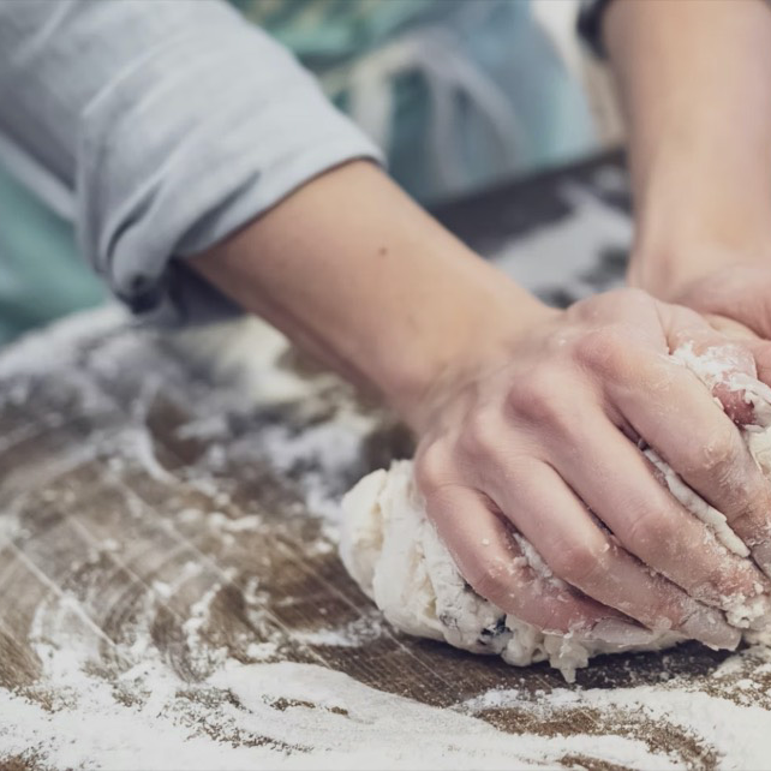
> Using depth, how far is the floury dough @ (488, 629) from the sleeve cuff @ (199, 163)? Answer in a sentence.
A straight line from the floury dough @ (488, 629) to the sleeve cuff @ (199, 163) would be 0.195 m long.
